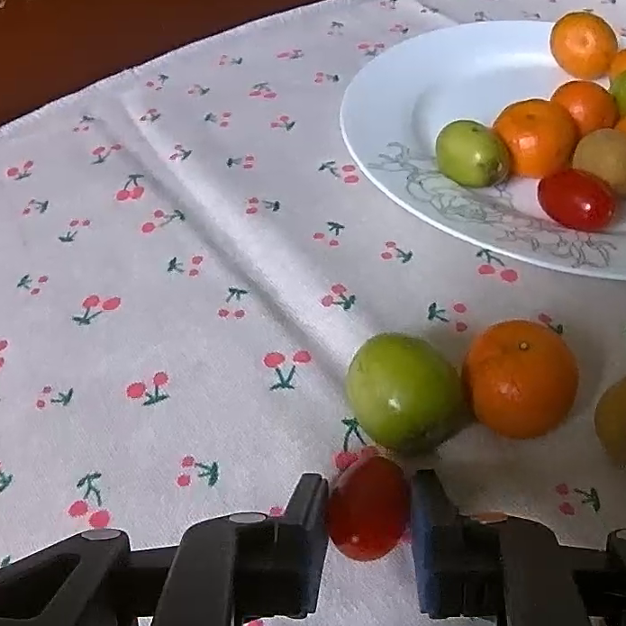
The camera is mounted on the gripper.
Not the length, the width: how wide is the orange at pixel <521, 373>? Answer in a sentence.
The estimated width of the orange at pixel <521, 373> is 0.031 m.
Between the cherry-print cloth and the orange at pixel <521, 373>, which is nearer the lens? Answer in a sentence.
For the orange at pixel <521, 373> versus the cherry-print cloth, closer to the camera is the orange.
What distance separates the white plate from the camera? Answer in a sentence.
Along the camera's viewing axis, the white plate is 0.316 m out.
